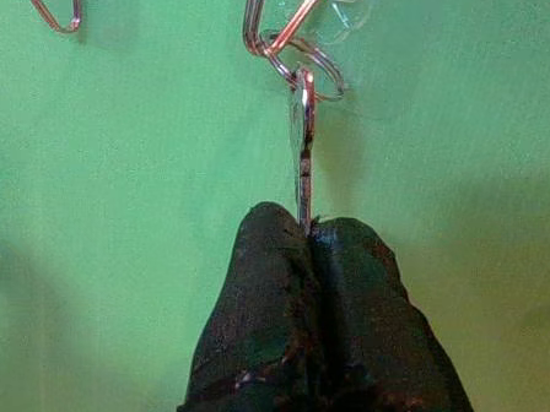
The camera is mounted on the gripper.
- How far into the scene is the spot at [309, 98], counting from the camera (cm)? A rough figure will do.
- 11 centimeters, roughly.
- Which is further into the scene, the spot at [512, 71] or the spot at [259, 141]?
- That's the spot at [259, 141].
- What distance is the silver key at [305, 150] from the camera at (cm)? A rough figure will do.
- That's 11 centimeters.
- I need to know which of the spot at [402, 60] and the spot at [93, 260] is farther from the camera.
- The spot at [93, 260] is further.
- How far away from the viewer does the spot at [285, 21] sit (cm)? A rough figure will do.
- 12 centimeters.
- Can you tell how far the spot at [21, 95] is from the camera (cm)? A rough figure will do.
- It's roughly 19 centimeters from the lens.
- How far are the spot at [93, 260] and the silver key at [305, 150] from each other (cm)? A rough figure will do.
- Roughly 12 centimeters in a straight line.
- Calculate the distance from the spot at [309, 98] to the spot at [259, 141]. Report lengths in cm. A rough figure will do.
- Somewhere around 3 centimeters.
